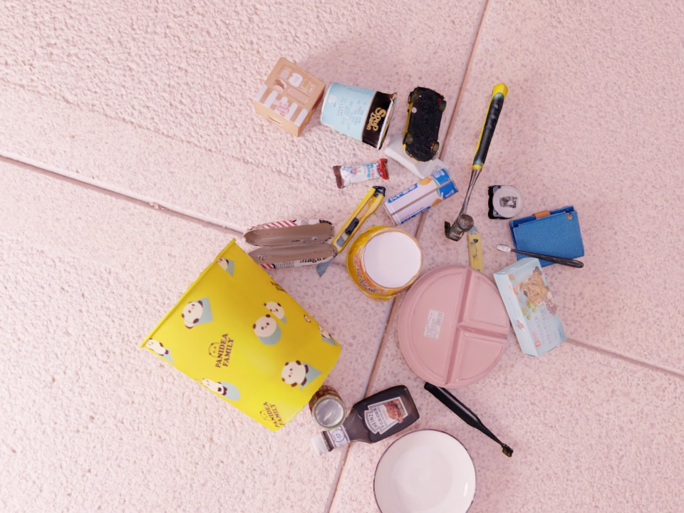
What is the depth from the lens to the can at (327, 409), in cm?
111.9
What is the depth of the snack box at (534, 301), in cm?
121.8
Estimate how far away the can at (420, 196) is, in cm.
120.5
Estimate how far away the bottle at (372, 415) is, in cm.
118.0
